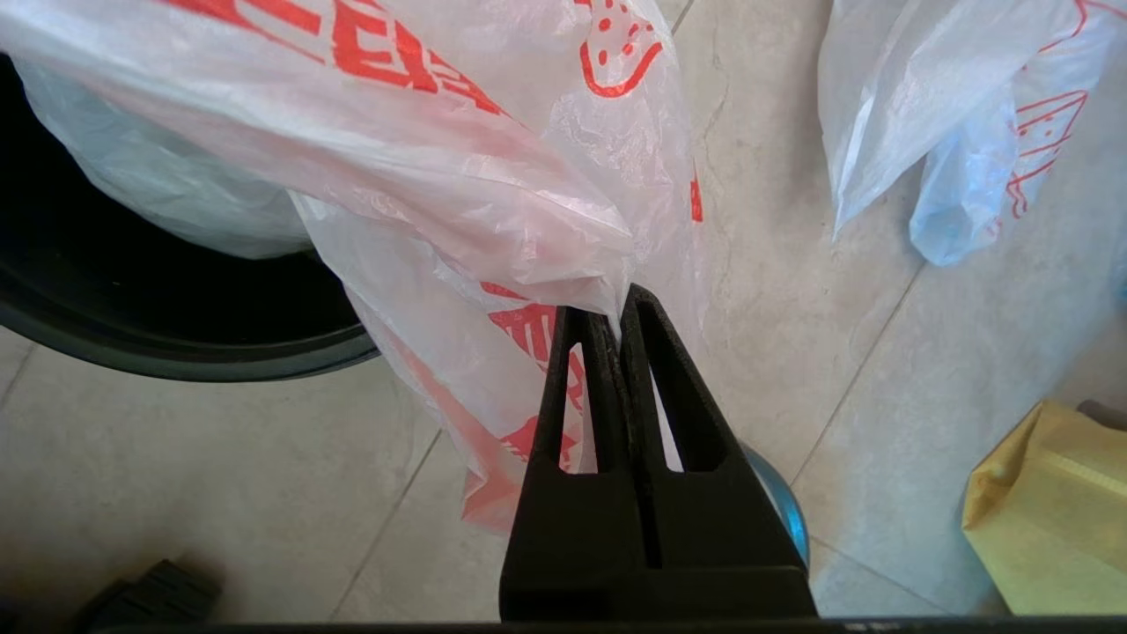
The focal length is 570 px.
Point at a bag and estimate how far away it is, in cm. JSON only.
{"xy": [956, 80], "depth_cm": 37.1}
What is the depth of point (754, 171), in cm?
48.4
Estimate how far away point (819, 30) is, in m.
0.480
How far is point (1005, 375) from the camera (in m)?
0.529
